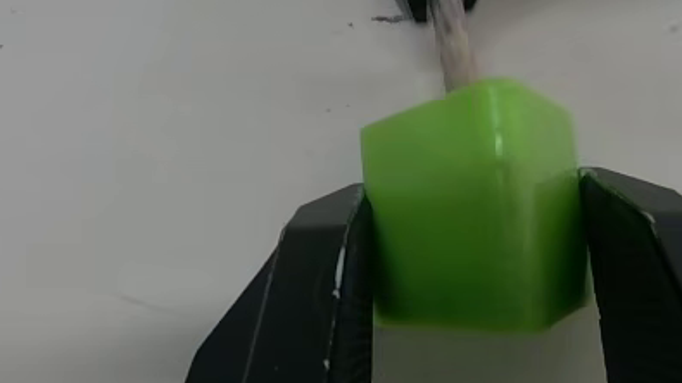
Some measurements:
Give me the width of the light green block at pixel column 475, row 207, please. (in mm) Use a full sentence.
The light green block at pixel column 475, row 207 is approximately 27 mm in width.
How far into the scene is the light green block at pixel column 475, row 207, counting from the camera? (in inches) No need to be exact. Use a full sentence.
The estimated depth of the light green block at pixel column 475, row 207 from the camera is 3 in.
